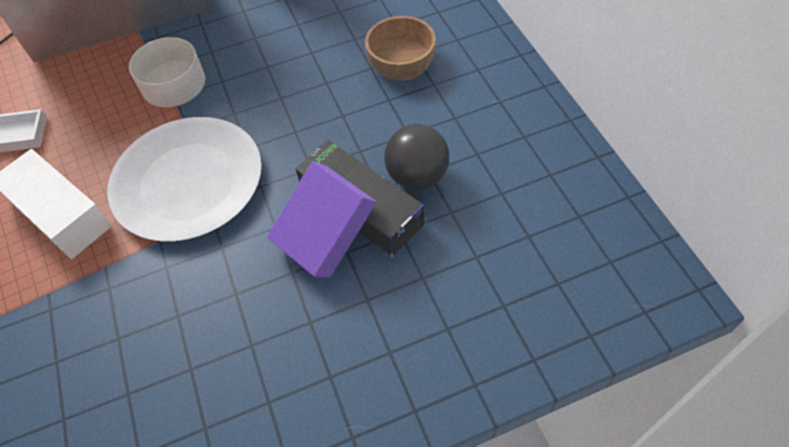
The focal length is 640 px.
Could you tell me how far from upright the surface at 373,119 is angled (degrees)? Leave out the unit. 90
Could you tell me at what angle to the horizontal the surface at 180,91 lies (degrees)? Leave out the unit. 89
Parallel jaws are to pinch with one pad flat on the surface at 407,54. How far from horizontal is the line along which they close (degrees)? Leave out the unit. 90
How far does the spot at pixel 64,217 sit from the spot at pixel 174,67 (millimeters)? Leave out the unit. 213
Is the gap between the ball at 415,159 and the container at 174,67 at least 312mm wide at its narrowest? no
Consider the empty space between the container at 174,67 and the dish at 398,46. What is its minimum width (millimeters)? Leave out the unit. 168
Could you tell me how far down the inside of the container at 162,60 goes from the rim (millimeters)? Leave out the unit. 29
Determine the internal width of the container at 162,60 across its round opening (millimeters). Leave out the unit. 64
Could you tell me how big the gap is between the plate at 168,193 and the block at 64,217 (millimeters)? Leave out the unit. 6
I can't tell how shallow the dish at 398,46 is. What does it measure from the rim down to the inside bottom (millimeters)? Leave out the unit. 24
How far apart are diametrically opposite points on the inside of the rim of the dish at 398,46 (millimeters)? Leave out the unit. 64
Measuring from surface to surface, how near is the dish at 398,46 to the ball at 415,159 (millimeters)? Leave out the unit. 86
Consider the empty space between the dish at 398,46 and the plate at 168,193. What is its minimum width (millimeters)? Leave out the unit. 141
